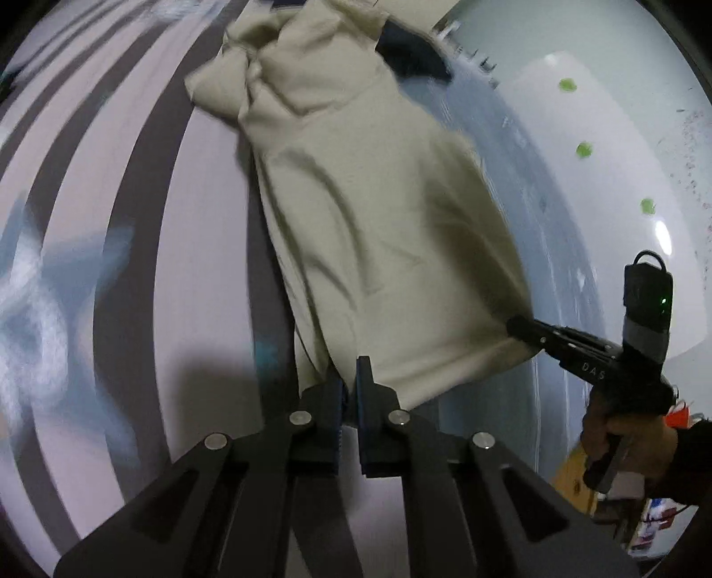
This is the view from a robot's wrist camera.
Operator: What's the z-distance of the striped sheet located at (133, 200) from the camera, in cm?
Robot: approx. 14.0 cm
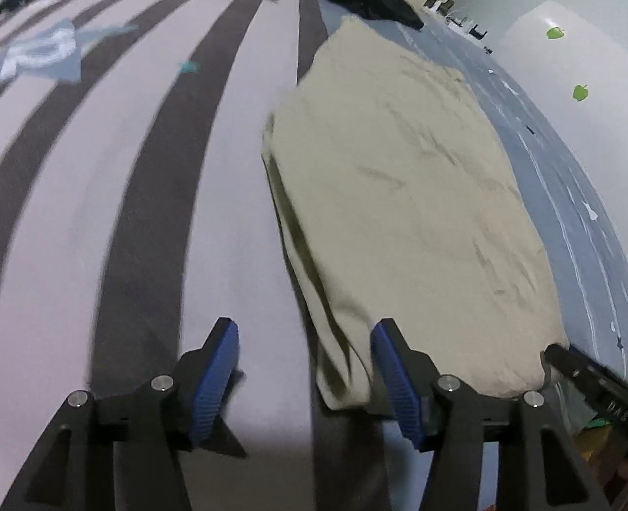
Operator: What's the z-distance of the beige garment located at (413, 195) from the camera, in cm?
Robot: approx. 19.3 cm
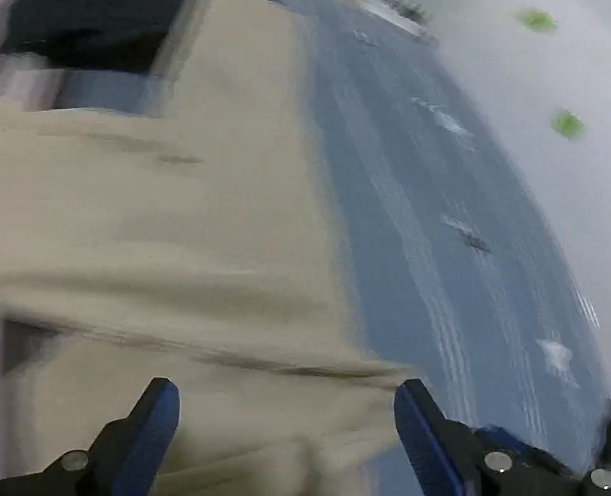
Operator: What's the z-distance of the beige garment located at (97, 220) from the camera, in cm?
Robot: approx. 27.9 cm
